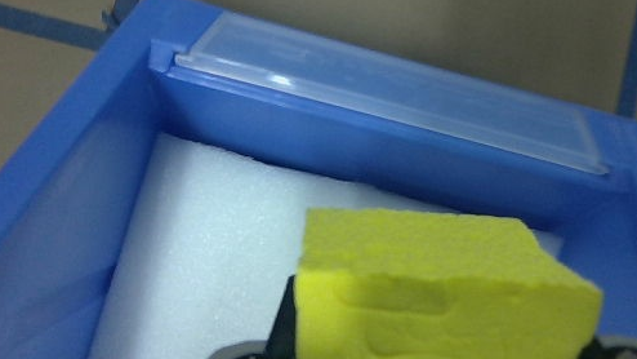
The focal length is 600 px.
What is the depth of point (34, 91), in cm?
25.8
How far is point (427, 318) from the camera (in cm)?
11.1
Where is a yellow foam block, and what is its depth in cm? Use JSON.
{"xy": [428, 306], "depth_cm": 11.1}
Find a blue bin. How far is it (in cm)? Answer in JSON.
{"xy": [288, 97], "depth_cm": 20.3}
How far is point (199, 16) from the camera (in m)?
0.216
